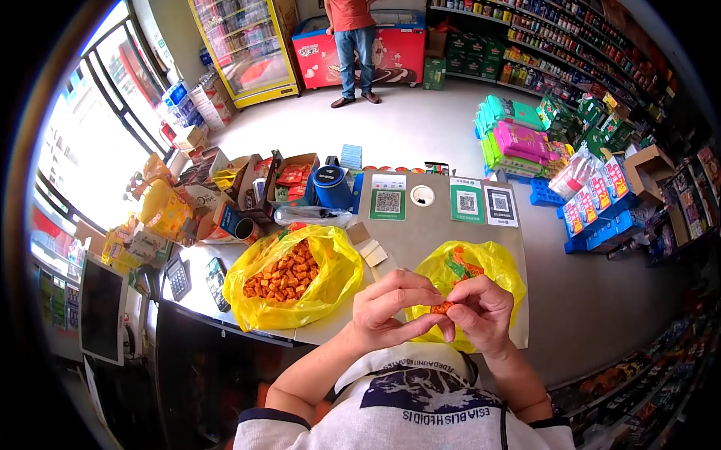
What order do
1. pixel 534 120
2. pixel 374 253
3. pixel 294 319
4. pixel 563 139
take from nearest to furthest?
pixel 294 319 → pixel 374 253 → pixel 534 120 → pixel 563 139

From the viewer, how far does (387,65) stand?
1741mm

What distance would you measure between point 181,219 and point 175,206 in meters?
0.05

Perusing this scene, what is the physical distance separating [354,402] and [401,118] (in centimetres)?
206.4

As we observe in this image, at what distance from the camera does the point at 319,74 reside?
1.79m

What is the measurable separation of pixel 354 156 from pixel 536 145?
1.41 metres

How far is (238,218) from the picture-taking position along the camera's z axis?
54.0 centimetres

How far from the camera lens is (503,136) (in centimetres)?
136.7

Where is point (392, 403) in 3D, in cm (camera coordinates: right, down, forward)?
(0.9, 17.2, 19.7)

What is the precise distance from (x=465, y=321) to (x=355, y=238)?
0.43m

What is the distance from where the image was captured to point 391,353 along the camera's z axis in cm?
37.8

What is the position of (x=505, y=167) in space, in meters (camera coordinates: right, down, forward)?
(0.897, -0.522, 1.487)

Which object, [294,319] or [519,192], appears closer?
[294,319]

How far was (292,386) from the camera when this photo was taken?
26.1cm

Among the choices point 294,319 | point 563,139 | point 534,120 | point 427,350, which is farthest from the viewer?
point 563,139

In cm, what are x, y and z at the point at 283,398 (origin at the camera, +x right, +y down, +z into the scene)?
(-14.6, 23.1, 25.1)

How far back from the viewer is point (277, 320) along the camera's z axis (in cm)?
43.2

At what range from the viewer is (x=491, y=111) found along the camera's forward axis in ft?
4.83

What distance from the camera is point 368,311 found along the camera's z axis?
206 millimetres

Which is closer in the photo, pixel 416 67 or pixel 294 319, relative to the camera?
pixel 294 319

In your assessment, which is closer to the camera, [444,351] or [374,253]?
[444,351]

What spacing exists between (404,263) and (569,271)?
1.96 m

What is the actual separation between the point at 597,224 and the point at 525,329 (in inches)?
56.55
